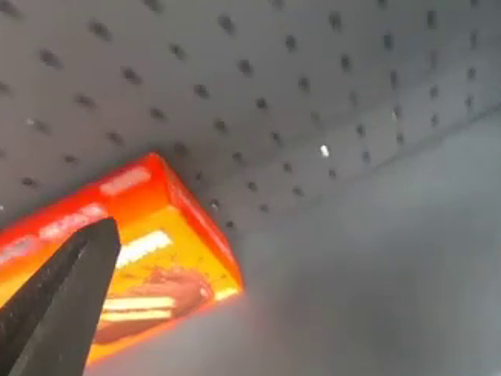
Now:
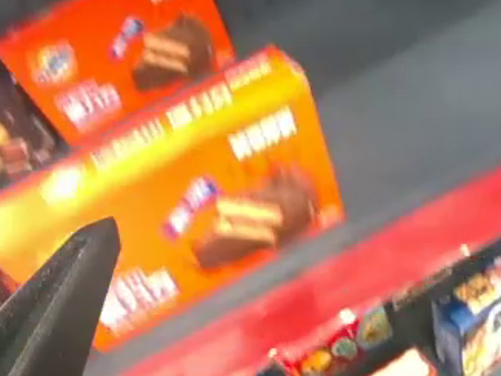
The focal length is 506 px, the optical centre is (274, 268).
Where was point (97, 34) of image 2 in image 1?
hidden
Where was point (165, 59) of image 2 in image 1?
[137, 312]
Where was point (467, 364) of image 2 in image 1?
out of view
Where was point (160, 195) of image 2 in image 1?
out of view
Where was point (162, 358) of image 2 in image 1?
out of view
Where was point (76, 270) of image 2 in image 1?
on the gripper
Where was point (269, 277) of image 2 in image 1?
out of view
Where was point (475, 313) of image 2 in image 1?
out of view
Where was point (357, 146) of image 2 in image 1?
out of view
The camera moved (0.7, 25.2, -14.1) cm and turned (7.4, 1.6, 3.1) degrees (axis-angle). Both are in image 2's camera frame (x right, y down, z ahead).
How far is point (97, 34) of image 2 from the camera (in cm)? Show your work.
Same point in image 1: hidden, so can't triangulate
Depth by eye ≈ 40.5 cm
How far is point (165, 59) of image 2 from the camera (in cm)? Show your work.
Same point in image 1: (137, 312)
Lens distortion: small
Corrected for the turn = (137, 312) rotated by (-7.4, -1.6, -3.1) degrees = (123, 388)
Shift in y = 388 - 59 = 329 px
Pixels from centre = 388 - 268 = 120 px
Depth = (focal length * move down - pixels from centre * move ahead) / shift = (506 * 25.2 - 120 * (-14.1)) / 329 = (12751.2 - (-1692)) / 329 = 14443.2 / 329 = 43.9 cm
